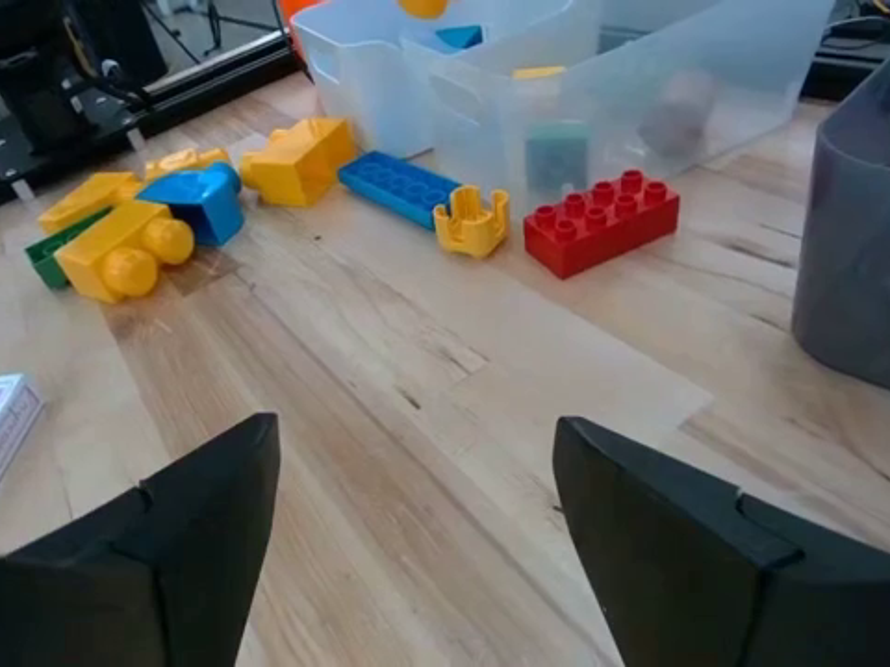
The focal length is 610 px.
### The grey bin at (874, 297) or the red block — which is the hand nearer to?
The grey bin

